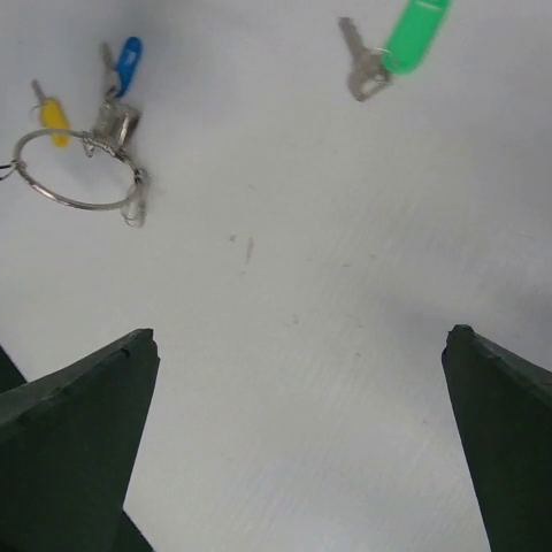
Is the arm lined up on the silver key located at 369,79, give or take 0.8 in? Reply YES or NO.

NO

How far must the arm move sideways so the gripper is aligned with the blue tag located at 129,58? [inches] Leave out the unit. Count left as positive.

5.3

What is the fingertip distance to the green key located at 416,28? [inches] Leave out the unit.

7.6

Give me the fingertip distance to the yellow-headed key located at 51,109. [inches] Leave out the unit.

15.8

